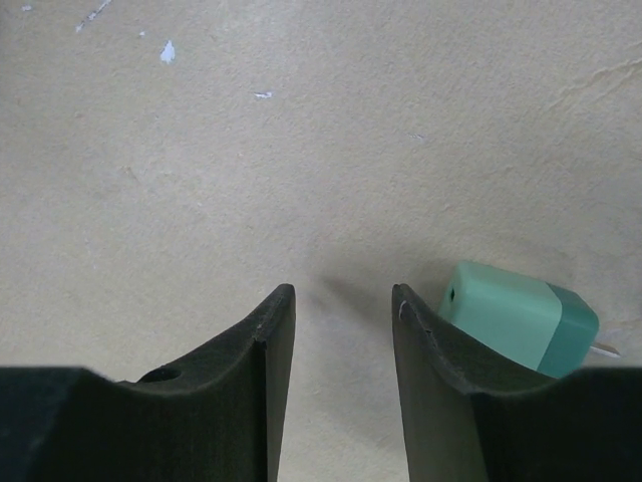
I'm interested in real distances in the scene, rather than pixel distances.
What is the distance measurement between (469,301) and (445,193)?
40 mm

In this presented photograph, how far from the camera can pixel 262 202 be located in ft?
0.544

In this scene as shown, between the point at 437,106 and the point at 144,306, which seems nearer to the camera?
the point at 437,106

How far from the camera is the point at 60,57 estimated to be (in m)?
0.164

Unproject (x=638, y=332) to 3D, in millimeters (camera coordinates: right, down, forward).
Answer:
(119, 34, 154)

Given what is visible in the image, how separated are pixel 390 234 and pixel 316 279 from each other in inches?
1.34

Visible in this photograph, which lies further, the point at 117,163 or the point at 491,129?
the point at 117,163

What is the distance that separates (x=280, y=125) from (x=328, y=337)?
84mm

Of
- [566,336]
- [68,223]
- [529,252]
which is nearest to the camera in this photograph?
[566,336]

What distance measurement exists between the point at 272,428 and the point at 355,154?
9.5 cm

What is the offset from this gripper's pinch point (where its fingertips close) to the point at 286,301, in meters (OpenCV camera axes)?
(-0.018, 0.000, -0.024)

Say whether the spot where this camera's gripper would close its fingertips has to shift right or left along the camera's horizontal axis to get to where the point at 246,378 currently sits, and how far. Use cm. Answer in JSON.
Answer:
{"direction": "left", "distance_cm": 2.1}

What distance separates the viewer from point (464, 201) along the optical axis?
0.153 metres

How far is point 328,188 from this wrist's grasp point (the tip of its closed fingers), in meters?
0.039

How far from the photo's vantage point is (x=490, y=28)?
0.137 meters

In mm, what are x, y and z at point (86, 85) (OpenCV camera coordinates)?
(-86, -57, 166)

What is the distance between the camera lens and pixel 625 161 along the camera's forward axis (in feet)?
0.459

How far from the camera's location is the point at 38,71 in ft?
0.549

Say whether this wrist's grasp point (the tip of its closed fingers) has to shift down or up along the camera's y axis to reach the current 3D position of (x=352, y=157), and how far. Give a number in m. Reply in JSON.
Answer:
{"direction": "up", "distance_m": 0.047}

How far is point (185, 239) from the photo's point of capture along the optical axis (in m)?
0.175

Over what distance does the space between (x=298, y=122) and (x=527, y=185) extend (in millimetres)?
83

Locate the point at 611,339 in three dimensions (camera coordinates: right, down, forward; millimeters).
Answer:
(110, 37, 156)

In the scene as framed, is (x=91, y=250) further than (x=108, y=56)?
Yes

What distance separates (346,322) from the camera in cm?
17.3

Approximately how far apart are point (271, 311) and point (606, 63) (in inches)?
5.12

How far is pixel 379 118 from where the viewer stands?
0.494 ft

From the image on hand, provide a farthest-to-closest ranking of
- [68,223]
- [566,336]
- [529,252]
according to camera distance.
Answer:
[68,223], [529,252], [566,336]
